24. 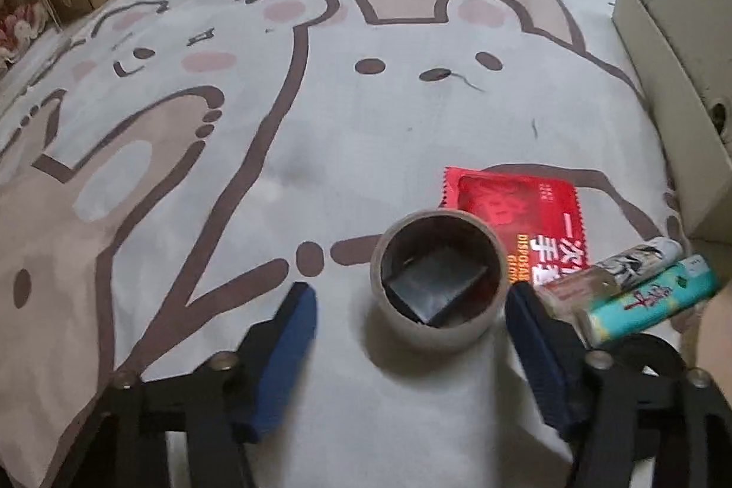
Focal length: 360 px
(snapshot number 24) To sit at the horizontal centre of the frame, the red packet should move left.
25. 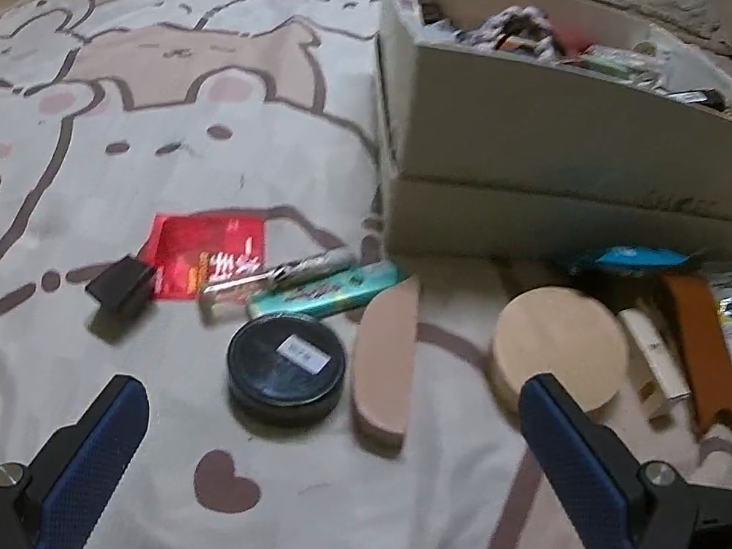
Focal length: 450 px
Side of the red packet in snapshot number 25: left.
